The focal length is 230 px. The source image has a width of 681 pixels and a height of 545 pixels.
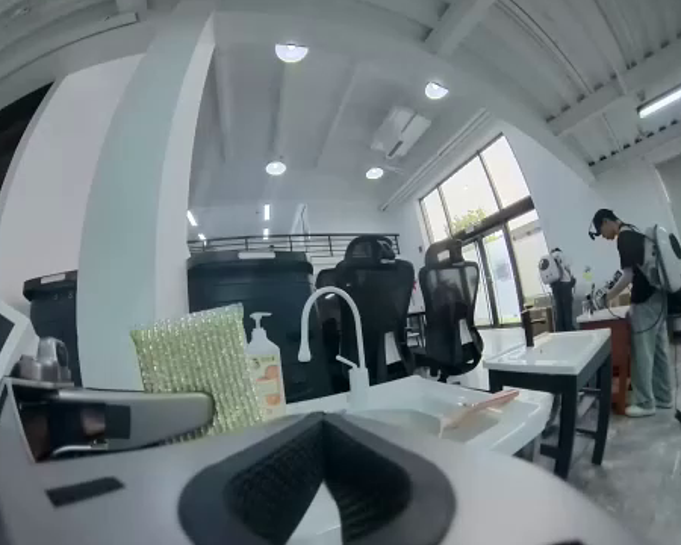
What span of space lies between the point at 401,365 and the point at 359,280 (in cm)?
48.7

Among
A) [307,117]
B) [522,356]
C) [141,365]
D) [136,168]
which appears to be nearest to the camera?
[141,365]

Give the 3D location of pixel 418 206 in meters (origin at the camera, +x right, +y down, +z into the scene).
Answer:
(2.294, -1.974, 6.596)

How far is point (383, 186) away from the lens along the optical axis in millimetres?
6735

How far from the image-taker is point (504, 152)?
4208mm

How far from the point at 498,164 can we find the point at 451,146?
3.666ft

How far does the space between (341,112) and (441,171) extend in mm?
2965

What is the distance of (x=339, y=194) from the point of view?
6.41m

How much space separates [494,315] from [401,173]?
4.42 metres

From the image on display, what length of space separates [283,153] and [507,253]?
5798 mm

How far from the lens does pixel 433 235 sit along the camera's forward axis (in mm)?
6399

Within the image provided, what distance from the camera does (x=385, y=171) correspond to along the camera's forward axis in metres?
6.24

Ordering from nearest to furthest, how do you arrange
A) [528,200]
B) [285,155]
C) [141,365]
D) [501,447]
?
1. [141,365]
2. [501,447]
3. [528,200]
4. [285,155]

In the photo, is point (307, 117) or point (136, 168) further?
point (307, 117)

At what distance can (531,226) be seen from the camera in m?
3.99

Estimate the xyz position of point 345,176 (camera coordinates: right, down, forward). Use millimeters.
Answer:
(160, -2736, 6368)

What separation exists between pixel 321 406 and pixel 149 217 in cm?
68.0

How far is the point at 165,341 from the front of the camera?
14.1 cm

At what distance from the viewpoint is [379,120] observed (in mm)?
4686

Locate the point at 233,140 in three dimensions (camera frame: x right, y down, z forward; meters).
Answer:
(-2.398, -3.117, 4.704)

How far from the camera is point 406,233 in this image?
21.733 feet

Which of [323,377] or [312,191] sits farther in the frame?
[312,191]

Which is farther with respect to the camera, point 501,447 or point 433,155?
point 433,155
